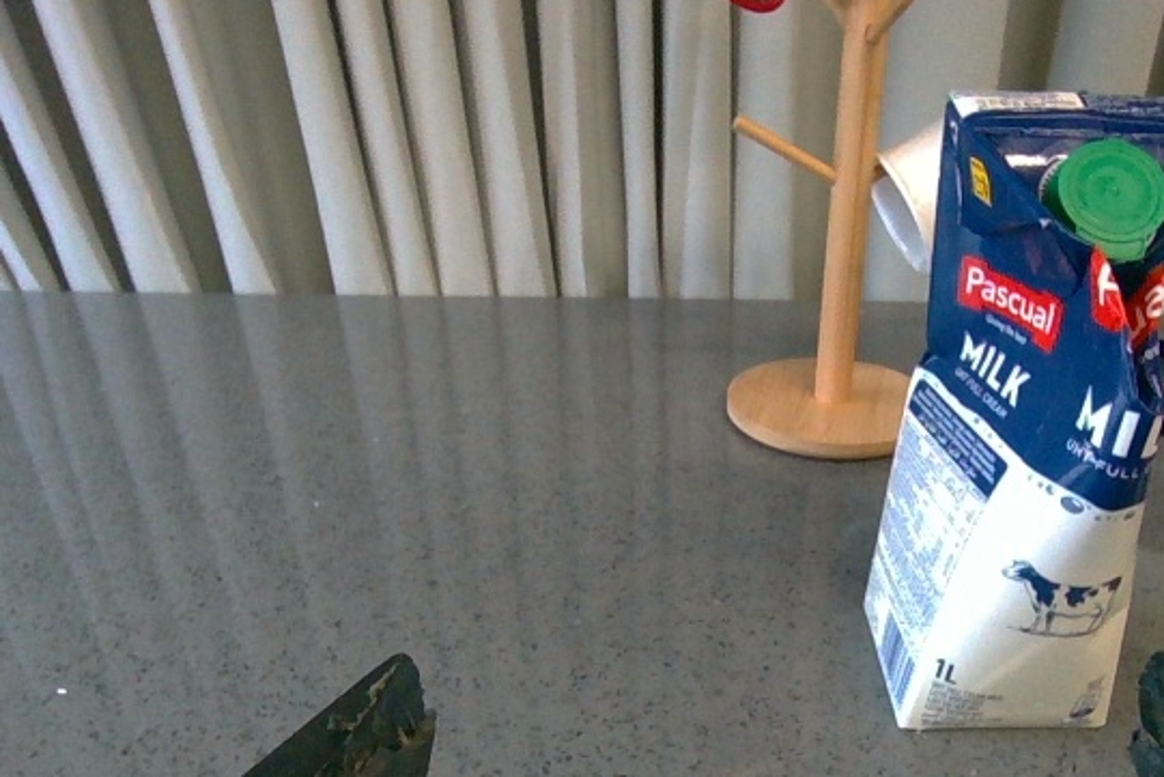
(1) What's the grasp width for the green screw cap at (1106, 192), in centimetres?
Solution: 3.1 cm
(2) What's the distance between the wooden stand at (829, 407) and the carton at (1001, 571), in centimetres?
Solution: 26.2 cm
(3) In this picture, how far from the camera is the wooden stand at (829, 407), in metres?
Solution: 0.507 m
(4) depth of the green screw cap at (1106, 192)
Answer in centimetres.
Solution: 22.3 cm
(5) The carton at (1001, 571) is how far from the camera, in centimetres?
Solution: 25.5 cm
